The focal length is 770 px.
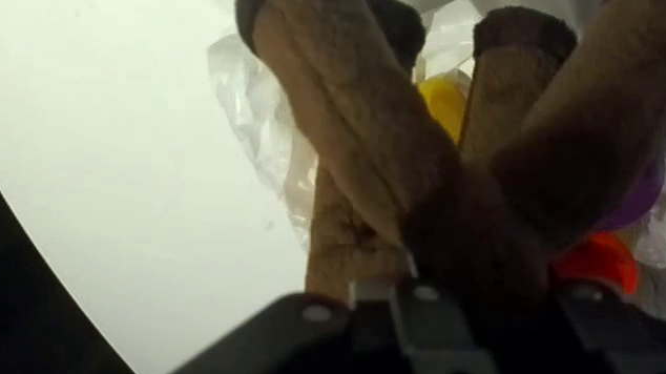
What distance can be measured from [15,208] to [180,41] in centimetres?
32.9

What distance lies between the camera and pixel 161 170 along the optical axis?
0.502 m

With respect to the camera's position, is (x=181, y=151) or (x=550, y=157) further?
(x=181, y=151)

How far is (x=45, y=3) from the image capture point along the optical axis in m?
0.452

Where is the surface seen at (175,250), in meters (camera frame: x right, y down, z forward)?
(-0.114, 0.046, 0.560)

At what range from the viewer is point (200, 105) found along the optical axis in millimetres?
440

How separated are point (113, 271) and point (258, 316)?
54.8cm

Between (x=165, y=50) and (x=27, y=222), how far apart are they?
316mm

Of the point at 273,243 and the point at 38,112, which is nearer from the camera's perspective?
the point at 273,243

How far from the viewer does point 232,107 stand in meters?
0.321

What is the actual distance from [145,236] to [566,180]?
463 millimetres

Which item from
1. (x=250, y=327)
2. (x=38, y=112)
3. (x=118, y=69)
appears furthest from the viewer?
(x=38, y=112)

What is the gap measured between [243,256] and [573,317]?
0.407m

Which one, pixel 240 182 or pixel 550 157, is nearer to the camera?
pixel 550 157

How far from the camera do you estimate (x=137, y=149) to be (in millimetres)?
503

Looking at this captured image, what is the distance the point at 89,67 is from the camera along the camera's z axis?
1.549 feet

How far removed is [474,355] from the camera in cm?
10.4

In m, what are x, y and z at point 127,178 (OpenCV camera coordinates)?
(-0.142, -0.006, 0.531)

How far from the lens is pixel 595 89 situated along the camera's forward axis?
15.3cm

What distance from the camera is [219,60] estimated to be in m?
0.345

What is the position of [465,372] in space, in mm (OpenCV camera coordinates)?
(17, 24, 100)

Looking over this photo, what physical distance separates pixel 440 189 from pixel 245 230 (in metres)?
0.356

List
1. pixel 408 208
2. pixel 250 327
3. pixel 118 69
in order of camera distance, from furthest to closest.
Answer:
pixel 118 69
pixel 408 208
pixel 250 327
